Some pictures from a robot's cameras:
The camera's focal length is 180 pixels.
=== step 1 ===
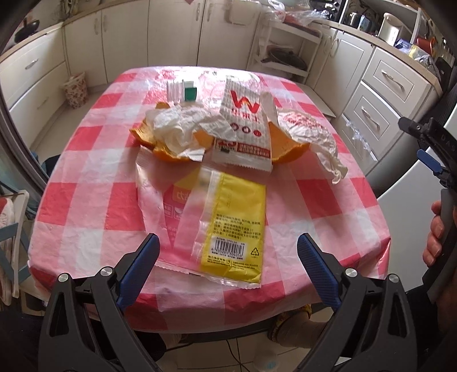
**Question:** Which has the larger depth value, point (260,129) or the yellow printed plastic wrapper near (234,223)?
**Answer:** point (260,129)

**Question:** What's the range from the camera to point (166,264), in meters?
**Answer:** roughly 0.128 meters

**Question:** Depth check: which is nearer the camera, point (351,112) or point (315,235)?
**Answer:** point (315,235)

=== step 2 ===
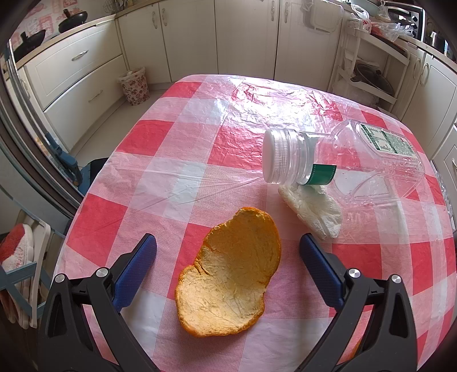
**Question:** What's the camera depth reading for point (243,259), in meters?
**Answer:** roughly 0.096 meters

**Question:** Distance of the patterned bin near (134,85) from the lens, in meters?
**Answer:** roughly 0.968 meters

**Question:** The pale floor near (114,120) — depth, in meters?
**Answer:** roughly 0.992 meters

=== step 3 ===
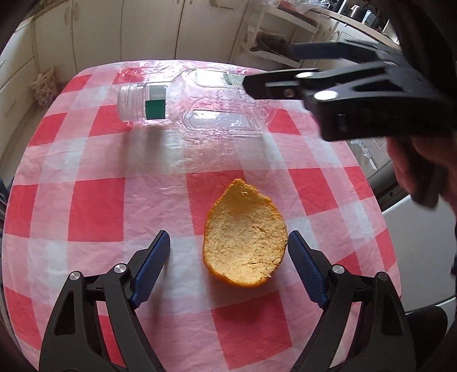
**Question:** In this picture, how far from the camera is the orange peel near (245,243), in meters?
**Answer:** roughly 0.109 meters

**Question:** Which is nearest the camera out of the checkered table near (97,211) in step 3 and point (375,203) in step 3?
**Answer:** the checkered table near (97,211) in step 3

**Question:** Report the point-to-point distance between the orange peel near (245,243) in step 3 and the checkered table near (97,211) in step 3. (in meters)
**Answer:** roughly 0.116 meters

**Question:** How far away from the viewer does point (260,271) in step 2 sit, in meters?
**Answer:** roughly 0.091 meters

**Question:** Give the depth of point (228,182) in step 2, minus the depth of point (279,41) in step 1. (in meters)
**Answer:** -0.744 meters

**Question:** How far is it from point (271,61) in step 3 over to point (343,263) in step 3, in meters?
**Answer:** roughly 1.083 meters

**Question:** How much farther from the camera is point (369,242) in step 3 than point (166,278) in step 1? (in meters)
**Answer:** 0.035 meters

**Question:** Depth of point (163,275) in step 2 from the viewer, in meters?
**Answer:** roughly 0.099 meters

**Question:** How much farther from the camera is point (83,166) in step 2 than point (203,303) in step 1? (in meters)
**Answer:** 0.648 meters

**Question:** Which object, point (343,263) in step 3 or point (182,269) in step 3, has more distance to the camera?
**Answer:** point (343,263) in step 3

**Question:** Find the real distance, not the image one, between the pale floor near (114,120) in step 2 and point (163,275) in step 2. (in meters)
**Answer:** roughly 1.280 meters

